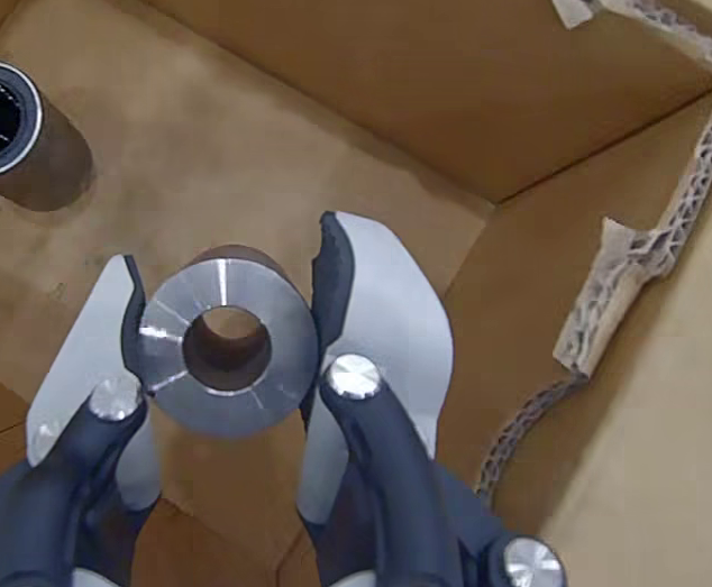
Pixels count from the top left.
[request] Estimate depth: the surface at column 595, row 451. Round it. Reply in plain English.
[reply] About 13 cm from the camera.
[request] how far away is the surface at column 347, row 117 from the camera in this shot
Round it. Reply in plain English.
[reply] 28 cm from the camera.
[request] Which of the surface at column 465, row 66 and the surface at column 467, row 145 is the camera farther from? Reply in plain English.
[reply] The surface at column 467, row 145 lies farther out.
[request] The surface at column 586, row 458 closer than 5 cm to the lens?
[reply] no
[request] How far away does the surface at column 277, row 567 sit from the point where this was shot? Round it. Reply in plain English.
[reply] 26 cm from the camera.
[request] What's the range from the camera to the surface at column 242, row 190? Round it. Reply in plain English.
[reply] The surface at column 242, row 190 sits about 27 cm away.
[request] Distance from the surface at column 467, row 145 to the surface at column 242, row 190? Round it. Reply in plain English.
[reply] I'd say 11 cm.
